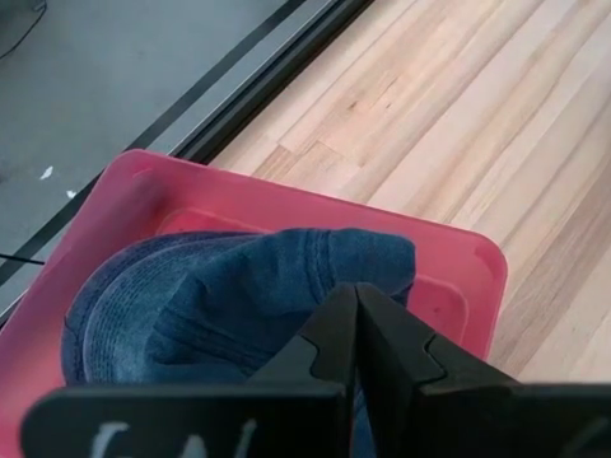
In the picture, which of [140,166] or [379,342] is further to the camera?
[140,166]

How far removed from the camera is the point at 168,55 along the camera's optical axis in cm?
177.5

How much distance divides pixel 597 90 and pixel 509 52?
7.4cm

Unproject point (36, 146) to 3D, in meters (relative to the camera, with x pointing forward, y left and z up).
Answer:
(1.673, 1.075, 0.329)

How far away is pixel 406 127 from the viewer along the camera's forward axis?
0.33 m

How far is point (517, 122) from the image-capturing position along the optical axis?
0.30 m

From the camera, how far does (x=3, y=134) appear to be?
5.718 ft

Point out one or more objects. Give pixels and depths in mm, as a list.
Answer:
- blue denim hat (227, 312): 201 mm

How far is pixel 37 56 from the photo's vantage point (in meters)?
1.93

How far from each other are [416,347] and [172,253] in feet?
0.65

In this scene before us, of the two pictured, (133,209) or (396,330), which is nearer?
(396,330)

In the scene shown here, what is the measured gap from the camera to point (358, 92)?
1.155ft

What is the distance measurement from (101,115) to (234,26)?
67.1cm

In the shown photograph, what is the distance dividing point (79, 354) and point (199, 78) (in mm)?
1628

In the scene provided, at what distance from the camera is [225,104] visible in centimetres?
35.6

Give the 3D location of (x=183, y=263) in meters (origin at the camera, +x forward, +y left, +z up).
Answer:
(0.224, 0.065, -0.019)

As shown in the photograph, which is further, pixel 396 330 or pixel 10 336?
pixel 10 336

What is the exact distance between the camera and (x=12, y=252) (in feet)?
4.82
